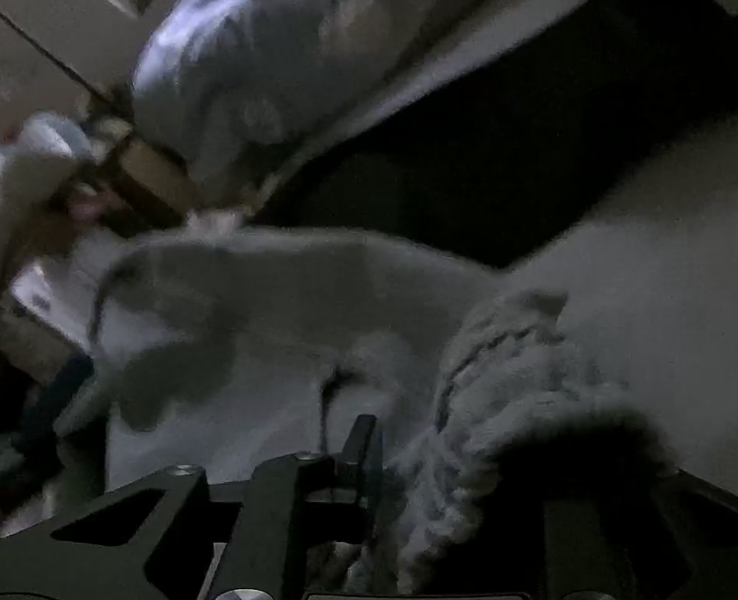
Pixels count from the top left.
**Is the distance from the camera to pixel x=250, y=532 smaller than the distance from the camera to pixel x=220, y=103?
a. Yes
b. No**
a. Yes

**Does pixel x=649, y=163 appear closer to the camera than pixel x=103, y=189 in this picture?
a. No
b. Yes**
b. Yes

**How far back from the lens is pixel x=120, y=113?
a. 695 mm
b. 1463 mm**
b. 1463 mm

**Distance of pixel x=31, y=84 from the lens?
a. 410 mm
b. 2505 mm
c. 1370 mm
d. 749 mm**
c. 1370 mm

**Where along the depth axis is pixel x=545, y=554, counting from the camera?
a. 121 mm
b. 64 mm**
b. 64 mm

